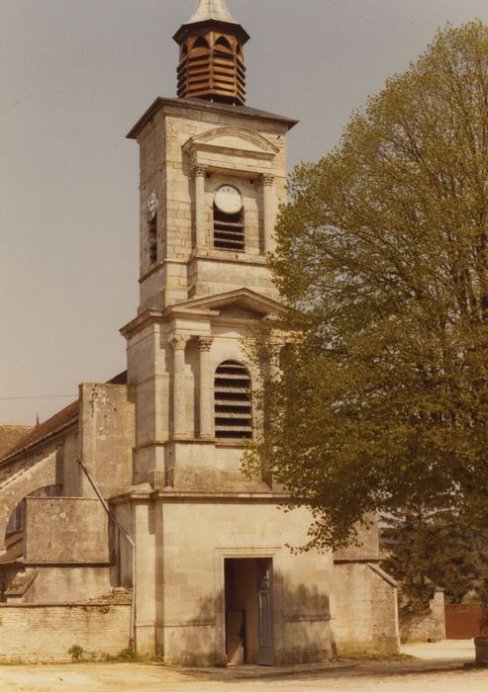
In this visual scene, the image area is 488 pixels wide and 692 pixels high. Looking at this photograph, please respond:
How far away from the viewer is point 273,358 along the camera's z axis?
86.4 ft

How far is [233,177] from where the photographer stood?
28.4 meters

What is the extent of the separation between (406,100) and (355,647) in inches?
590

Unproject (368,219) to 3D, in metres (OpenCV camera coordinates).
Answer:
(2.53, -2.56, 19.72)

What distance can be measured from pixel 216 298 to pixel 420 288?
8.62 metres

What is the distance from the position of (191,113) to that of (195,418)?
8.98 m

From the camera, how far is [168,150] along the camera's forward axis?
27828 mm

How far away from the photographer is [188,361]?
26.5 meters

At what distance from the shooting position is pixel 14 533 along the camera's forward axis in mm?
32375

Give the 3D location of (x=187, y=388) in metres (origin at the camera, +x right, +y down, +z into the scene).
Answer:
(-1.52, 1.13, 26.17)

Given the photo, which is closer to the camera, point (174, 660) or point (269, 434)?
point (269, 434)

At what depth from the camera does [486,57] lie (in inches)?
786

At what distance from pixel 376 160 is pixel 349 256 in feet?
7.14

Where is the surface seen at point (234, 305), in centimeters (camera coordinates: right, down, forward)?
(-28, -112, 2709)

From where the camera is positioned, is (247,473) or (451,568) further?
(451,568)

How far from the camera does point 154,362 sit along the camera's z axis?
2625cm

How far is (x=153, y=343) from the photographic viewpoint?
2641cm

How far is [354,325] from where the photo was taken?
1941 centimetres

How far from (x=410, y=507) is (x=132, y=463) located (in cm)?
887

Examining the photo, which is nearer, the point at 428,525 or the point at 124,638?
the point at 124,638

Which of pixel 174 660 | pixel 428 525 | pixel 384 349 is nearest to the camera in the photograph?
pixel 384 349

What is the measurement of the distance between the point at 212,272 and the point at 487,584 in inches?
437

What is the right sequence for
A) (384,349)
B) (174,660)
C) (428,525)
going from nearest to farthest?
(384,349) < (174,660) < (428,525)
